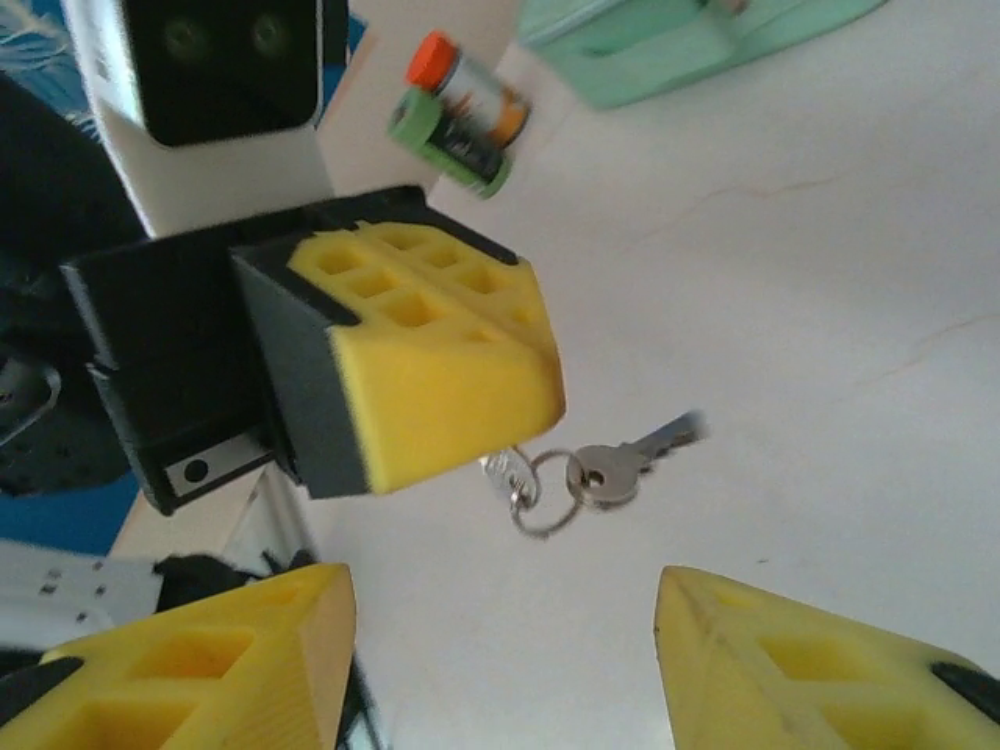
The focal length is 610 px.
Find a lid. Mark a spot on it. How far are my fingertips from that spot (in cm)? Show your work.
Where the fingertips would meet: at (505, 595), depth ≈ 9.4 cm
Lid: at (435, 55), depth ≈ 52.3 cm
Forward = object depth − fingertip depth = 52.3 − 9.4 = 42.9 cm
Right of the fingertips ≈ -5.3 cm
Down from the fingertips ≈ -30.7 cm
Total distance = √(forward² + right² + down²) = √(42.9² + (-5.3)² + (-30.7)²) = 53.0 cm
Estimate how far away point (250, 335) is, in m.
0.144
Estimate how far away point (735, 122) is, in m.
0.368
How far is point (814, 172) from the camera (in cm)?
31.0
